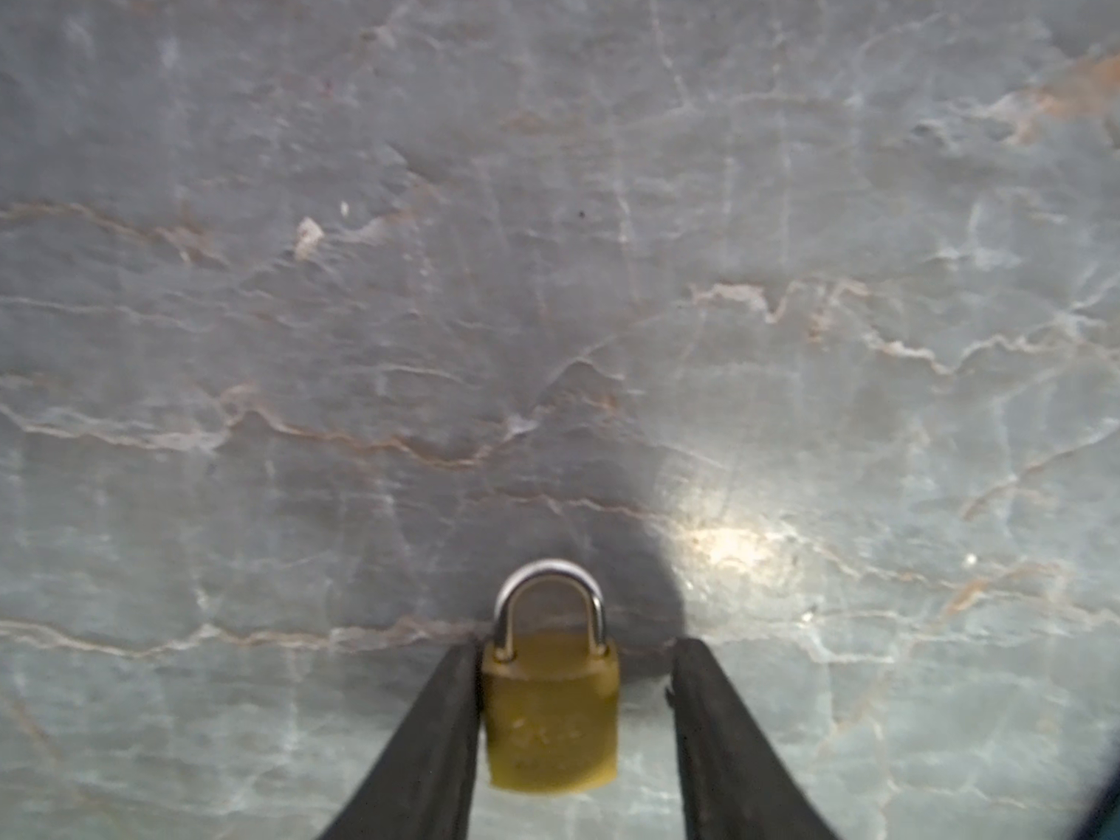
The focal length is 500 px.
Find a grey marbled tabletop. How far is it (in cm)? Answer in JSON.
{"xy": [540, 263], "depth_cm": 8.1}
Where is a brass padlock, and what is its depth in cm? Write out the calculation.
Position in the image: (551, 711)
Edge pixels: (483, 682), (619, 671)
Size in pixels = √((619 − 483)² + (682 − 671)²) = 136 px
True size ≈ 2.4 cm
Depth = focal length × true size / size in pixels = 500 × 2.4 / 136 = 8.8 cm
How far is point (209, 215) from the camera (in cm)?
7.7
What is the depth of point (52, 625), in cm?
9.1
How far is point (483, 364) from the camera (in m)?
0.09
